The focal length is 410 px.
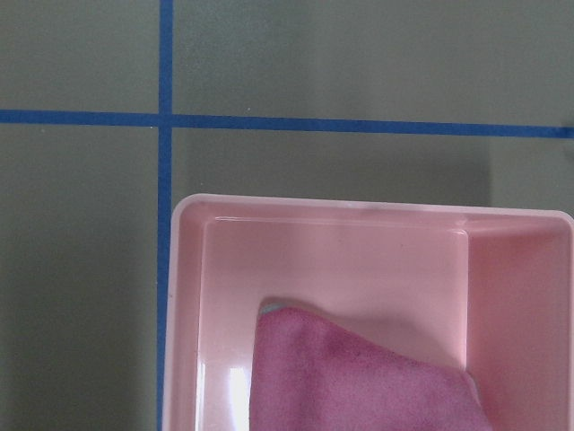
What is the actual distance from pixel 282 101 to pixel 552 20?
0.855 feet

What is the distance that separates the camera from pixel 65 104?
31.3 cm

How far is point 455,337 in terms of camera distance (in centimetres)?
35.0

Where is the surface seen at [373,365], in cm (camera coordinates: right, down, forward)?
(6.1, 10.8, 29.8)

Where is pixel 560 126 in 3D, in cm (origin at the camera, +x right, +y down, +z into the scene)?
(24.4, -7.9, 37.1)

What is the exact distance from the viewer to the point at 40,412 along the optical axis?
12.01 inches

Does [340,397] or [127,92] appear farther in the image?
[127,92]

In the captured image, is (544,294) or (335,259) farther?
(335,259)

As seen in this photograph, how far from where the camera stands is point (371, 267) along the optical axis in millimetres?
341

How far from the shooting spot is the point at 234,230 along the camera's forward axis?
0.32 m

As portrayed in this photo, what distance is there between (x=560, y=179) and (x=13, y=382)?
477 mm

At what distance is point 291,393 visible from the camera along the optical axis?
0.30 metres

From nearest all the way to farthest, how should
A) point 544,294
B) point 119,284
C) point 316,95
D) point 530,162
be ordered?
point 544,294, point 119,284, point 316,95, point 530,162

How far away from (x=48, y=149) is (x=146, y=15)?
5.01 inches

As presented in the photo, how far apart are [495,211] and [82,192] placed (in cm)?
28.8

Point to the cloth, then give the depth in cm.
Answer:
(359, 378), 29.7 cm

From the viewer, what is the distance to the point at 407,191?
1.146ft

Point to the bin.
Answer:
[359, 221]

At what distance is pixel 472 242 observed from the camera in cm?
35.0
